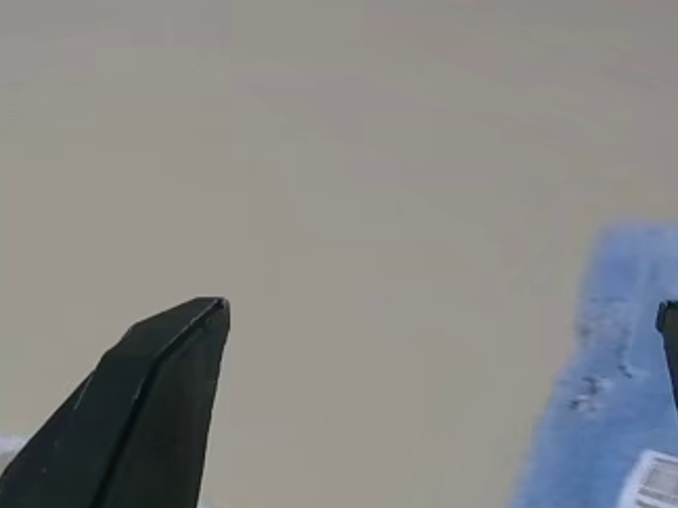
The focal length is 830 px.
Which has the lower depth value, the point at (170, 55) or the point at (42, 377)?
(A) the point at (42, 377)
(B) the point at (170, 55)
Answer: (A) the point at (42, 377)
The point at (377, 19) further away than the point at (459, 398)?
(A) Yes
(B) No
Answer: (A) Yes
What depth does the camera see the point at (28, 143) at?
(A) 22.2 cm
(B) 45.5 cm
Answer: (B) 45.5 cm
